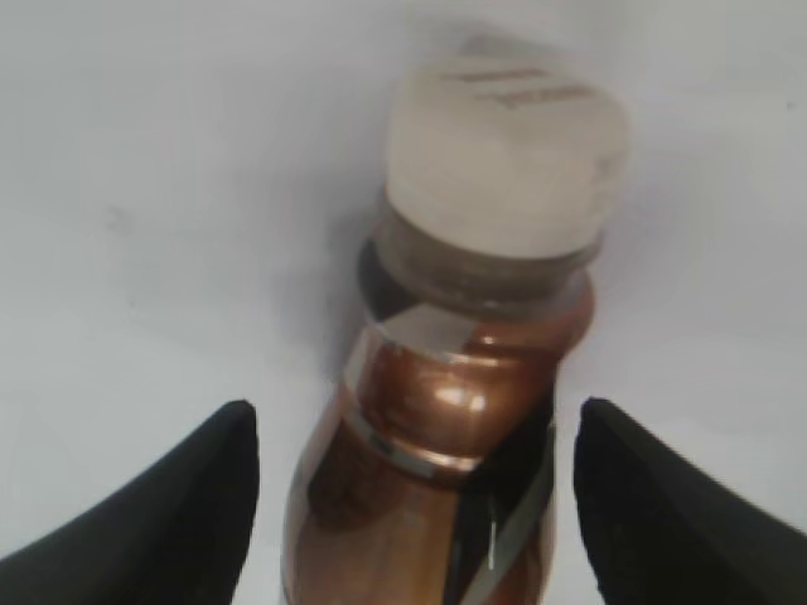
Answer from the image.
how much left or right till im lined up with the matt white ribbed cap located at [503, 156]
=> right 1 centimeter
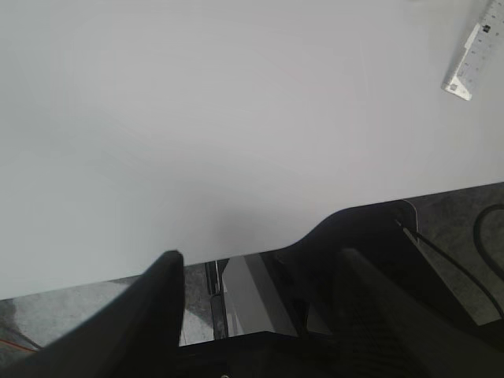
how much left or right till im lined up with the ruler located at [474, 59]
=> right 18 centimeters
